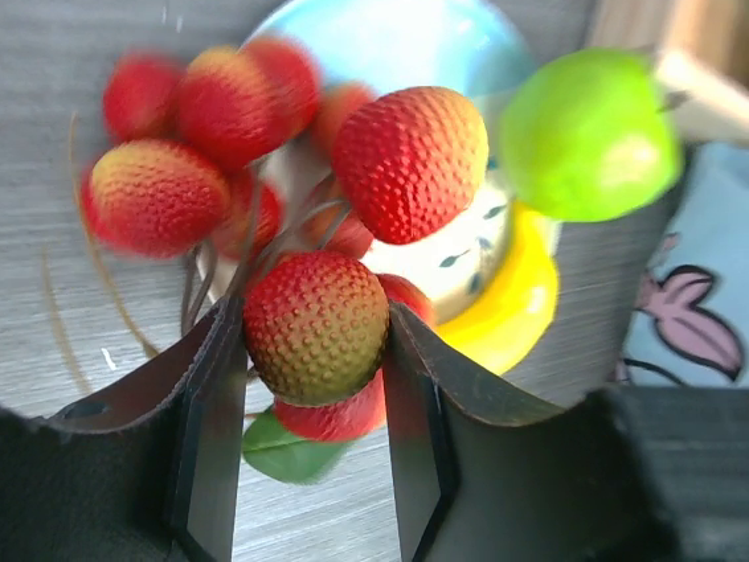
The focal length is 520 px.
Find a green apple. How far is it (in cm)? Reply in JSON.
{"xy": [592, 151], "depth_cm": 21.6}
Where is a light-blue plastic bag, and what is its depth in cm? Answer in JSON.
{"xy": [688, 331], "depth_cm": 29.9}
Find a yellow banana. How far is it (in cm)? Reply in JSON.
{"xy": [506, 320], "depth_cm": 25.9}
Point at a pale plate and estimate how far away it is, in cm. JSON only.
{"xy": [395, 29], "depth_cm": 24.4}
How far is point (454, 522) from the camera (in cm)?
7.1
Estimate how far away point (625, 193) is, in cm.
22.4
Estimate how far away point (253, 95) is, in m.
0.173
